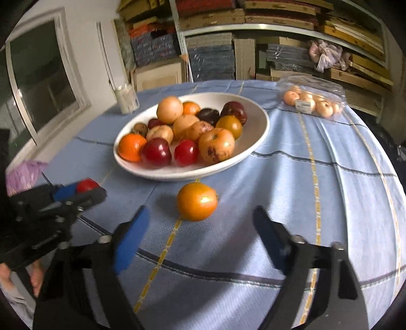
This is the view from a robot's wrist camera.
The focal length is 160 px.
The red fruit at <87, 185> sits 142 mm from the camera.
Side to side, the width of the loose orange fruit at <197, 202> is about 39 mm.
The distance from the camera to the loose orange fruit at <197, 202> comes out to 134 mm.
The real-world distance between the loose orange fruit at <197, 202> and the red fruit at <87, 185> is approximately 125 mm.
